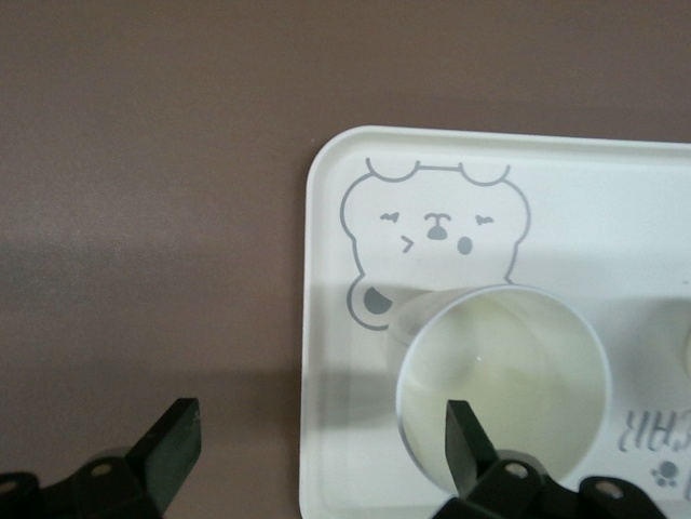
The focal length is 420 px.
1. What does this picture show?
It shows a robot gripper's black fingers near a white round container standing on a white tray with a cartoon animal printed on it.
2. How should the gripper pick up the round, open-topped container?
Gently by its sides, keeping it upright.
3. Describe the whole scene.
A white tray with rounded corners and a grey cartoon animal drawing lies on a plain brown surface. A white, open-topped round container stands on the tray, and part of another pale object shows at the right edge. Two black gripper fingers reach in from the bottom of the view.
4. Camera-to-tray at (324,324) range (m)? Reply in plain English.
Depth: 0.218 m.
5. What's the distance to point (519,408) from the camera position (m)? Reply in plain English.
0.202 m.
